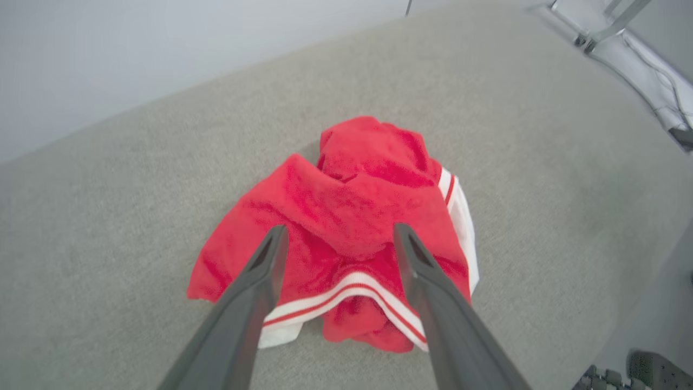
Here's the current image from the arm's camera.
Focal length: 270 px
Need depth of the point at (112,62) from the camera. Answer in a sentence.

From where the picture was taken, the point at (112,62) is about 34.4 cm away.

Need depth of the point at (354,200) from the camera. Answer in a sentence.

From where the picture was taken, the point at (354,200) is about 17.1 cm away.

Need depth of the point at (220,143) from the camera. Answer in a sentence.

From where the picture was taken, the point at (220,143) is about 27.4 cm away.

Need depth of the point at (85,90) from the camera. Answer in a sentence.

From where the picture was taken, the point at (85,90) is about 34.6 cm away.

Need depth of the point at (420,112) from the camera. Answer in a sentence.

From where the picture was taken, the point at (420,112) is about 31.4 cm away.

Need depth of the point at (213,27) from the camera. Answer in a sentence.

From where the picture was taken, the point at (213,27) is about 39.4 cm away.

